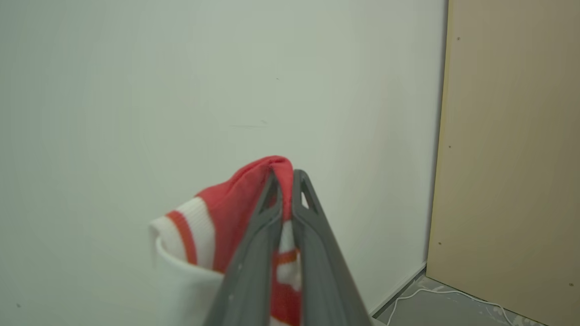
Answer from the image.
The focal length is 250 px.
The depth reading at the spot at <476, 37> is 86.9 centimetres.
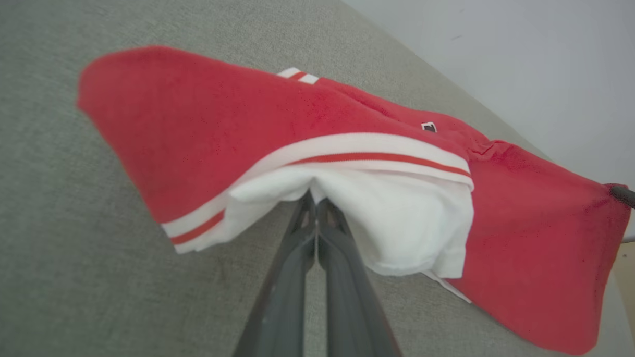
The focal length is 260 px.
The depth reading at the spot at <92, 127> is 10.9 centimetres.
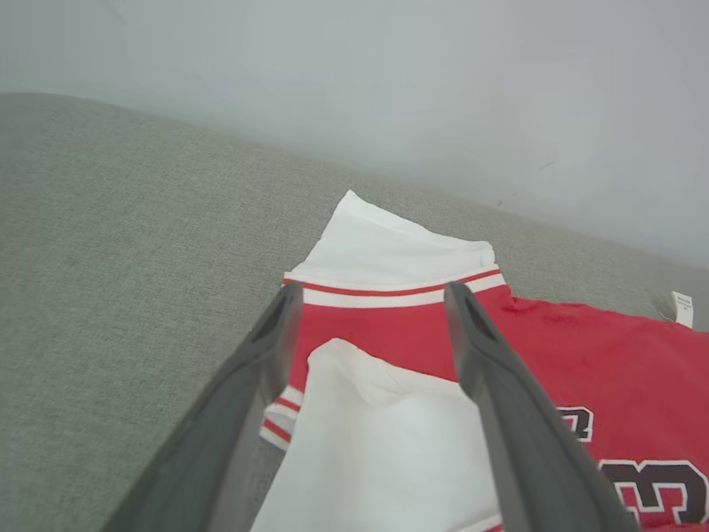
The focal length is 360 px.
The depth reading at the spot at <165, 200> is 25.5 centimetres.
